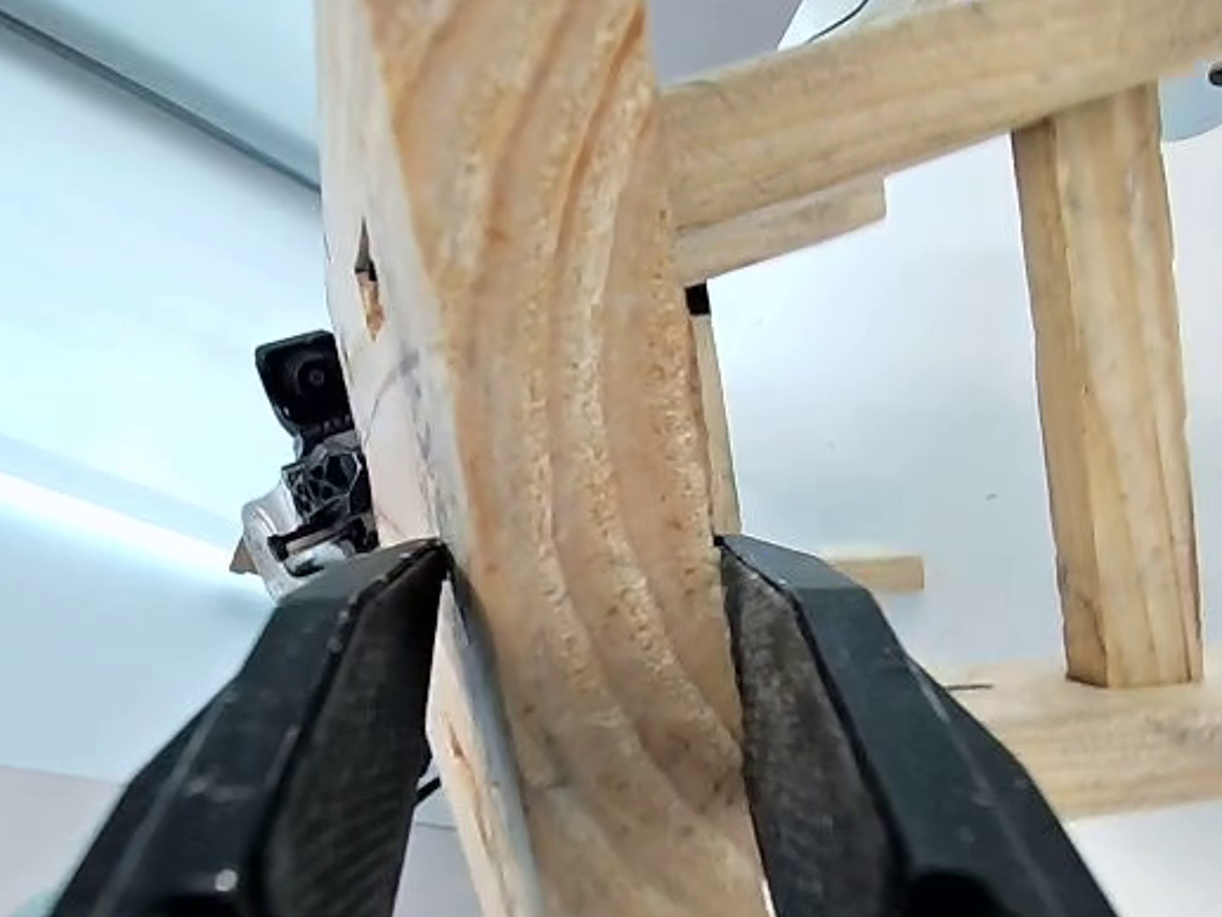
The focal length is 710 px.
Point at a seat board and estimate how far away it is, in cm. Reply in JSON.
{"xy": [507, 301], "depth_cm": 8.1}
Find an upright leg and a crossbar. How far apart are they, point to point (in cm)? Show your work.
Upright leg: pixel (1107, 398), depth ≈ 11.6 cm
Crossbar: pixel (930, 88), depth ≈ 9.7 cm
Difference in the image plane ≈ 5.4 cm
Depth difference = 11.6 − 9.7 = 1.9 cm
Straight-line distance = √(difference in the image plane² + depth difference²) = √(5.4² + 1.9²) = 5.7 cm
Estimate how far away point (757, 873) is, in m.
0.094
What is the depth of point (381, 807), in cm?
7.5
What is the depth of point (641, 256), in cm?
8.4
